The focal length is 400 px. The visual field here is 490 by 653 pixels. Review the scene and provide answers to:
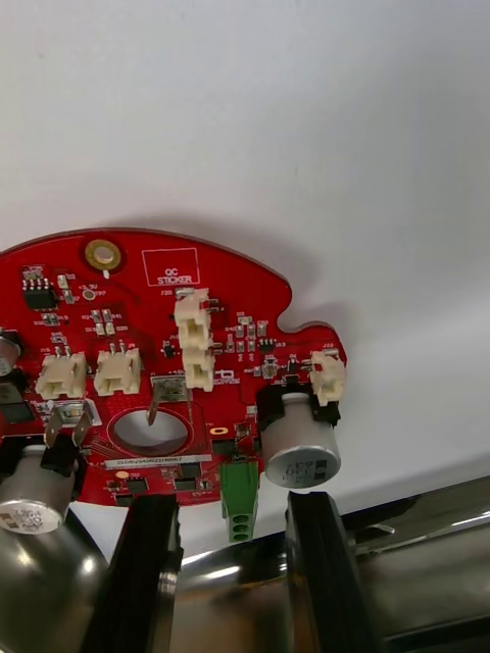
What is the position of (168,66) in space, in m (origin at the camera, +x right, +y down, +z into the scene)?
(-0.012, -0.043, 0.069)

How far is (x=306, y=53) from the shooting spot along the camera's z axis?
69 millimetres

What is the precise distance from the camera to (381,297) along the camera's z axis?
0.092 meters

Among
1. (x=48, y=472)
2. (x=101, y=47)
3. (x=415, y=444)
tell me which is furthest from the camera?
(x=415, y=444)

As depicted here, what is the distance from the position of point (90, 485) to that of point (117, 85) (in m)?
0.097

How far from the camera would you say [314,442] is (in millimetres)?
81

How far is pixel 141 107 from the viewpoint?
72 mm

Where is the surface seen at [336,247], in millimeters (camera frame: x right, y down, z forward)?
(22, -15, 86)

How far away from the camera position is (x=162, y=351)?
0.270 ft

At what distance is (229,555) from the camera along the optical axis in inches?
5.22

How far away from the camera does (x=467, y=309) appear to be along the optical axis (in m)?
0.095

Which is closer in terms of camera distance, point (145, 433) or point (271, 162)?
point (271, 162)

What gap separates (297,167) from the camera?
0.078 m

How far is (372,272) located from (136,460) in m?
0.075

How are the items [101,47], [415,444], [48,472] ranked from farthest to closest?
[415,444] → [48,472] → [101,47]

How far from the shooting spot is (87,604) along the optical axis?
125 mm

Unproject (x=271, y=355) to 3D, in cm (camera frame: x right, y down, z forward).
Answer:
(0.8, 0.8, 8.5)

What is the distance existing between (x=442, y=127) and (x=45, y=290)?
0.080 m

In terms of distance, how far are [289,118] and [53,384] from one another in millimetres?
68

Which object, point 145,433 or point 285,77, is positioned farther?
point 145,433

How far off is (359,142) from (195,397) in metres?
0.063

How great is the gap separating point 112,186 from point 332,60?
0.151 feet
